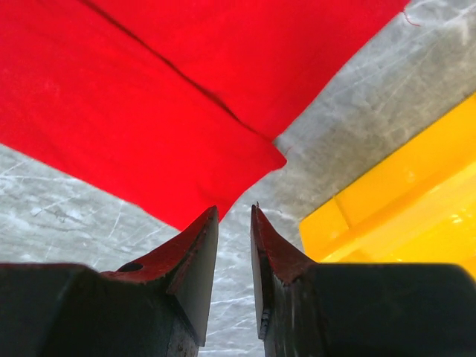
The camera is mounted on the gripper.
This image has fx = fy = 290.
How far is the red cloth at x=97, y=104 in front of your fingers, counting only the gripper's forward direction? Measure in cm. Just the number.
8
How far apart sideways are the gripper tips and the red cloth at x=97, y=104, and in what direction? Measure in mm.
left: 91
